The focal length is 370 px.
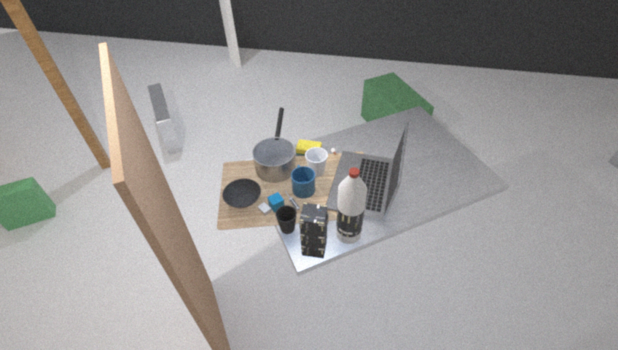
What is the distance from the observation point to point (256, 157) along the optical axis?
4.972 feet

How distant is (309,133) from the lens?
117.20 inches

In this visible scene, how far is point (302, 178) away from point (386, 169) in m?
0.339

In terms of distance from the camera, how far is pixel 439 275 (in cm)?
208.4

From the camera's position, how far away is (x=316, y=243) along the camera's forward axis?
116.5 cm

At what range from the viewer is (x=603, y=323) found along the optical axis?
6.161 feet

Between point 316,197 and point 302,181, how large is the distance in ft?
0.327

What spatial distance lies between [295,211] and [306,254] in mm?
148

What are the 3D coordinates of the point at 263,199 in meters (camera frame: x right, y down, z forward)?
(-0.173, 0.093, 1.408)

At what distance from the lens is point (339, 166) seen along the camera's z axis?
1504 millimetres

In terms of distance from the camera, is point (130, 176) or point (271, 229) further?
point (271, 229)

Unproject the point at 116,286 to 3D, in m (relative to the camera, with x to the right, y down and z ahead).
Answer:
(-1.085, 0.629, 2.081)

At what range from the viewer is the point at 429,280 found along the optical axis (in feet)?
6.771

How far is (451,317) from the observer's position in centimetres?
191.7

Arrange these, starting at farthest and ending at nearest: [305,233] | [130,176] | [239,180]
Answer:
[239,180]
[305,233]
[130,176]

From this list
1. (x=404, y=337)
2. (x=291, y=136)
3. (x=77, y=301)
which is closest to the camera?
(x=404, y=337)

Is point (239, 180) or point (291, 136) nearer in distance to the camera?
point (239, 180)

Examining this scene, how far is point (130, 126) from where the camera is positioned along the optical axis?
0.978 m

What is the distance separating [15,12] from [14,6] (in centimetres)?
2.9

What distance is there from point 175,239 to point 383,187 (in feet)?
2.513

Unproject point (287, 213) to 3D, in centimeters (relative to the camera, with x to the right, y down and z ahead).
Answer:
(-7.5, 13.4, 129.6)

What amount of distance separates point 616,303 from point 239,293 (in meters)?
2.002

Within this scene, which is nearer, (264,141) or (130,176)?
(130,176)
